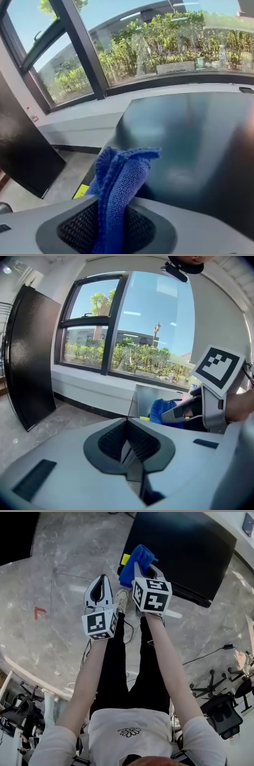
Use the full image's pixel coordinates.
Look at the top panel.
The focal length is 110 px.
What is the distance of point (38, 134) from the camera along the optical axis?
66.5 centimetres

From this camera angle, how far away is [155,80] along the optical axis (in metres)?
0.679

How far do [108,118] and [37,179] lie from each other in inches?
30.11

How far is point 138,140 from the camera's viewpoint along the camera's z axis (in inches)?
7.86

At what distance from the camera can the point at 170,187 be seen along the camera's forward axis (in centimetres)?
11.9

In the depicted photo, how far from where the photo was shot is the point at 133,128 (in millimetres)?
232

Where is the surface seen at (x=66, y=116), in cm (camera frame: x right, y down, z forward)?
(-47.6, -9.3, 78.3)

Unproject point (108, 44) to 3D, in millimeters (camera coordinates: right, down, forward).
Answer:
(-113, -595, 679)

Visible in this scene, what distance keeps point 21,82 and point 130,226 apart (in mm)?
1587

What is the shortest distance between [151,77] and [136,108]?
54.2 centimetres

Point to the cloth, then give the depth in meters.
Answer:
[113, 208], 0.072 meters

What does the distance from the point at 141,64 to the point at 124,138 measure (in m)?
0.690

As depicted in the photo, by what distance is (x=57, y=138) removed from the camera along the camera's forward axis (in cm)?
94.7

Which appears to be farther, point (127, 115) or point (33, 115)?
point (33, 115)

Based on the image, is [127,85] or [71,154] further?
[71,154]

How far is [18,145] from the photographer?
1.734ft

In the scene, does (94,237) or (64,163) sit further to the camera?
(64,163)

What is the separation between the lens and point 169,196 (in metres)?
0.110
